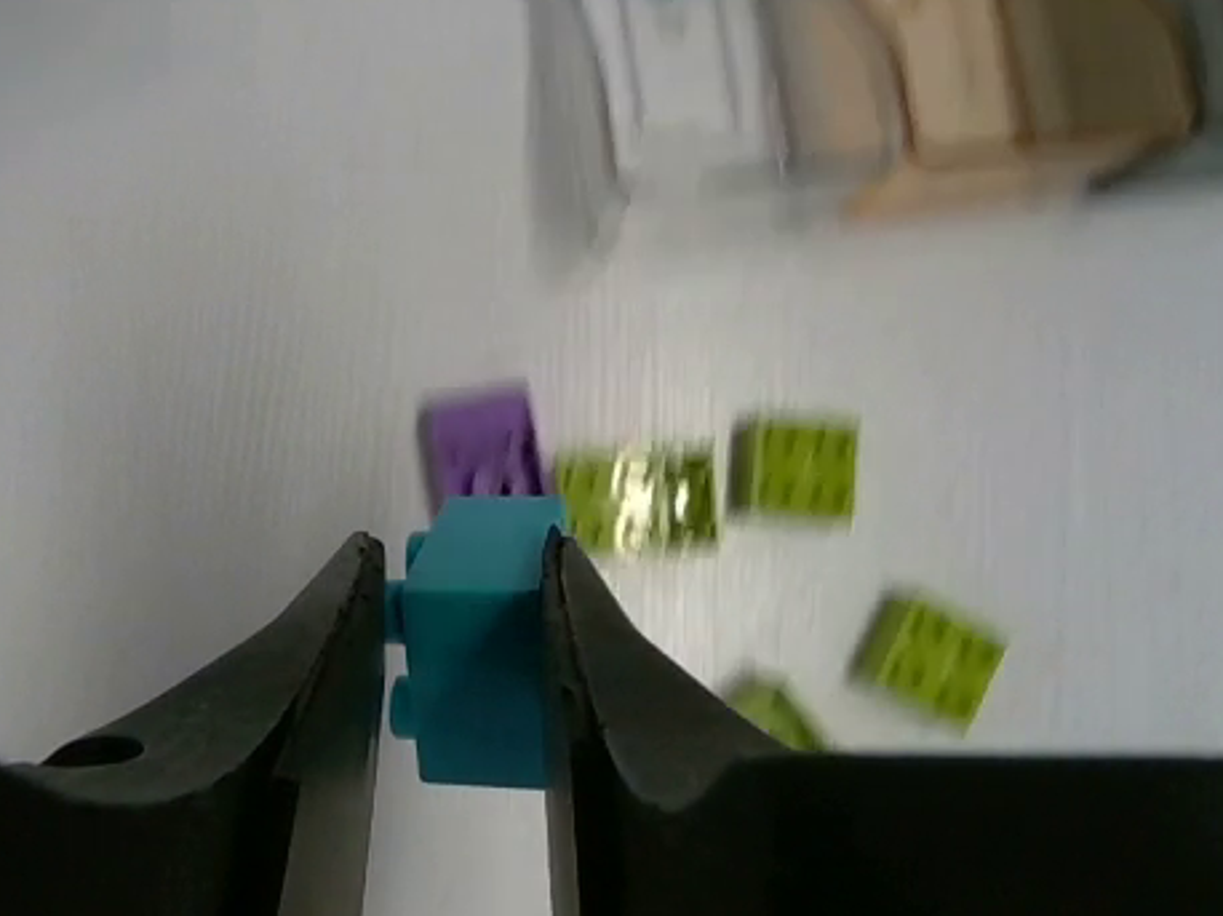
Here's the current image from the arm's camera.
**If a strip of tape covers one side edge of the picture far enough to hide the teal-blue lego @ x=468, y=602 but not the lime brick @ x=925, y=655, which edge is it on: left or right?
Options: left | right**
left

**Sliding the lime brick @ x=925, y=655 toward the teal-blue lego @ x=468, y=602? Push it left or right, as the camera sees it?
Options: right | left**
left

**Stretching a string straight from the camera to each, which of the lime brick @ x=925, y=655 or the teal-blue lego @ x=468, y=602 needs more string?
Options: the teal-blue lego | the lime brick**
the lime brick

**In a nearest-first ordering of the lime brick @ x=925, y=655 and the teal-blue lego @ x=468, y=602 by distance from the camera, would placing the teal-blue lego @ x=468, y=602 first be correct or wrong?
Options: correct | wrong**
correct

